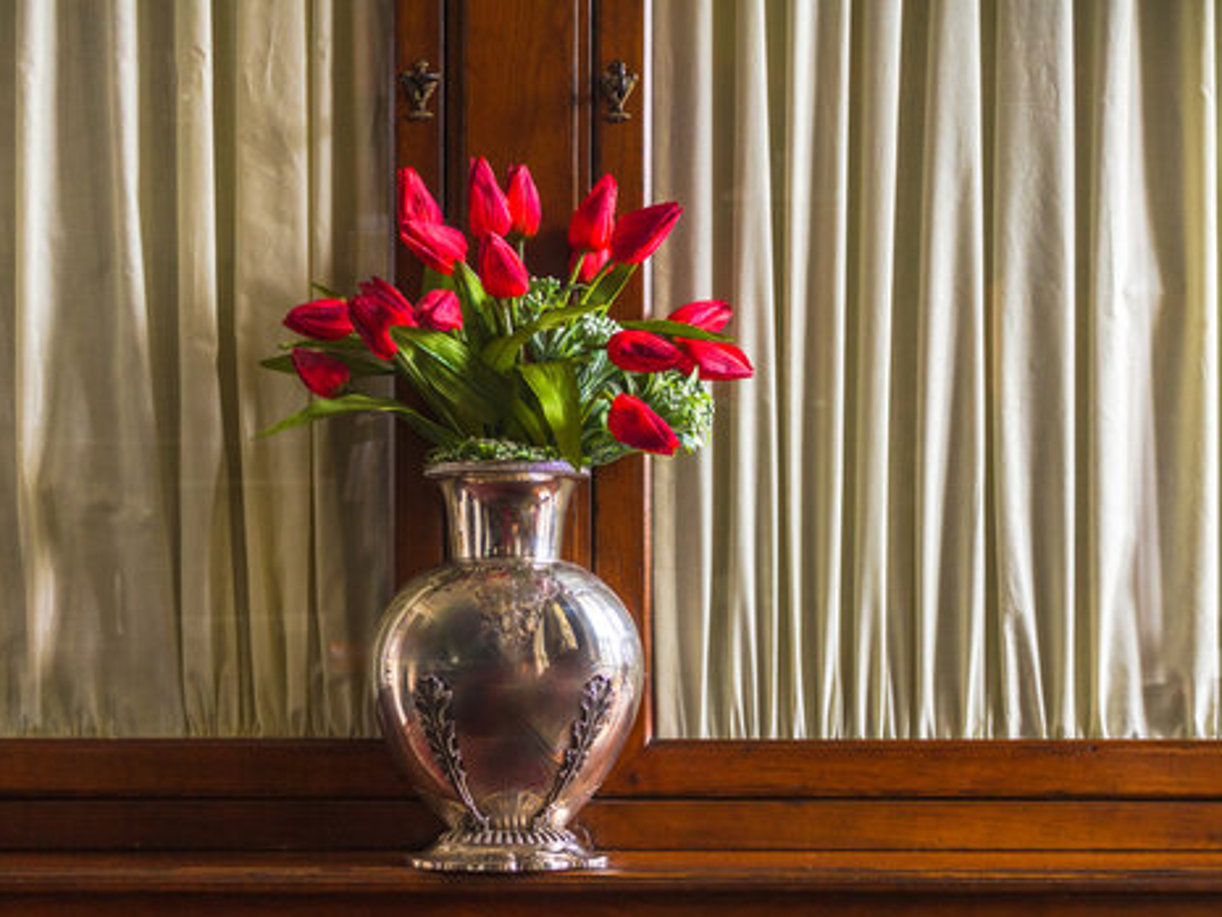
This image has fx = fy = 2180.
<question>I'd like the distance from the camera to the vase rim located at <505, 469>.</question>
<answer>1.59m</answer>
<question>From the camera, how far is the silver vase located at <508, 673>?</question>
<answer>1.56m</answer>
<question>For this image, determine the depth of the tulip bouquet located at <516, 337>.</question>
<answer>1.59m</answer>
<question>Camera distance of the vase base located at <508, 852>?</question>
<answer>1.57m</answer>
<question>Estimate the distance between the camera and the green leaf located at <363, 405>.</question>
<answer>1.65m</answer>
